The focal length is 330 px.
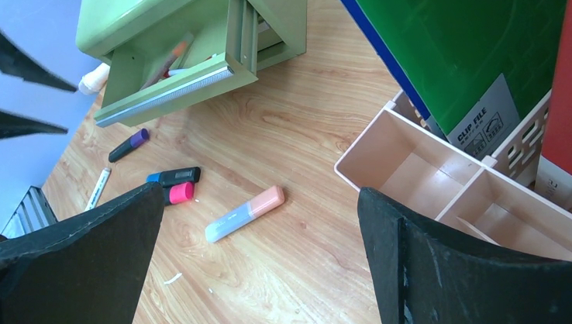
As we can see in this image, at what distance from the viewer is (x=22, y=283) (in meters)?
0.07

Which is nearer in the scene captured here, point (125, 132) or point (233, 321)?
point (233, 321)

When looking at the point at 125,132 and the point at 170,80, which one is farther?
the point at 125,132

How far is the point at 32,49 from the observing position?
2.328 feet

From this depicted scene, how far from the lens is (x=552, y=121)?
0.16 m

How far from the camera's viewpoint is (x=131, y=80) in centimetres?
49.8

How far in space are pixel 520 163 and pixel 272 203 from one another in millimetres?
230

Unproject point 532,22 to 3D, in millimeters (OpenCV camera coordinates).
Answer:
(157, -89, 214)

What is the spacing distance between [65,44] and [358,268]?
0.82m

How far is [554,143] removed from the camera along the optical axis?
0.17 m

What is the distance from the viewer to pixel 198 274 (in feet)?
1.36

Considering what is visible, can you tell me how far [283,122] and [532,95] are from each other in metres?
0.26

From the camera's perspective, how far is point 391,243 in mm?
106

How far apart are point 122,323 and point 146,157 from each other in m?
0.51

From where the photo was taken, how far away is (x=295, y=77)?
17.61 inches

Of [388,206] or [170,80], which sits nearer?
[388,206]

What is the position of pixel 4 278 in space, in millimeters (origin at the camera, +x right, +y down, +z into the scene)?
(-54, 23, 62)

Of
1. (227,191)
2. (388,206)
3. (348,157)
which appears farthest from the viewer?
(227,191)

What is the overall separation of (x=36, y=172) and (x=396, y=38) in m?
0.95

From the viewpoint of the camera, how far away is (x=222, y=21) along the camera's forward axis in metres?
0.43

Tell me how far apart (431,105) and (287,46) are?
29.6 cm

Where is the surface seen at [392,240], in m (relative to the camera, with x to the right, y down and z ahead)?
(0.033, 0.024, 0.106)

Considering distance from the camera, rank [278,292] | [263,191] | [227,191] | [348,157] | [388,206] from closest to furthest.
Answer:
[388,206]
[348,157]
[278,292]
[263,191]
[227,191]
